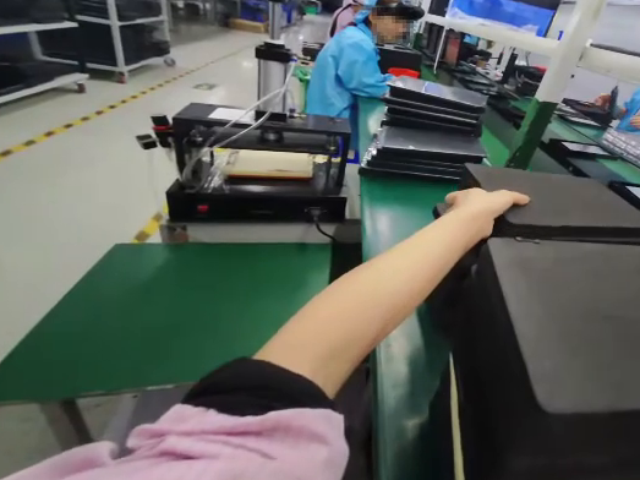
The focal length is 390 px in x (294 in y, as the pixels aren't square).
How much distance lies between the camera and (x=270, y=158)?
3.489ft

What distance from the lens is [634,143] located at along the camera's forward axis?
120.9 cm

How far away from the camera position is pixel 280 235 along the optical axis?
1.13 m

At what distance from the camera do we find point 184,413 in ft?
0.77

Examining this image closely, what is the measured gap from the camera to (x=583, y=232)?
1.220ft

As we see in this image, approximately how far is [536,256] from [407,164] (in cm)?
70.9

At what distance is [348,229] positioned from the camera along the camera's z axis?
3.526 feet

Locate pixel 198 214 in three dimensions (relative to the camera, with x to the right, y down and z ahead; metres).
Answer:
(-0.252, -0.084, 1.037)

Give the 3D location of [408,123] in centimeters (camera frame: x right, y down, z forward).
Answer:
(20.2, -38.7, 95.1)

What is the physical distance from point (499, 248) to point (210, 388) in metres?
0.19

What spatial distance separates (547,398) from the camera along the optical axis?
0.18 m

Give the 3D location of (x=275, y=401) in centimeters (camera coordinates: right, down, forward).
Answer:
(-1.5, 9.5, 22.4)

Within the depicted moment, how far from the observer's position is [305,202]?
1036mm

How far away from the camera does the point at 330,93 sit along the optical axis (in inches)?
63.57

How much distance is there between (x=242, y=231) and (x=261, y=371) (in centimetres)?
90.5
